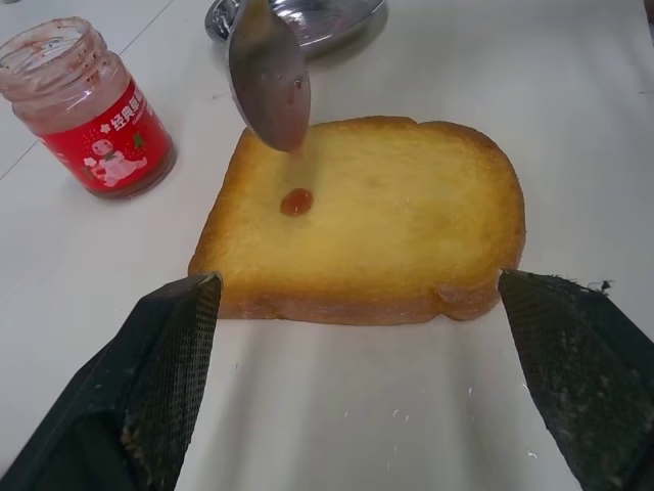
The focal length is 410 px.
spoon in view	yes
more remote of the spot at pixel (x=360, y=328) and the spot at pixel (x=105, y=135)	the spot at pixel (x=105, y=135)
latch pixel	not in the image
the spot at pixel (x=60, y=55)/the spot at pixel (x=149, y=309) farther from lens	the spot at pixel (x=60, y=55)
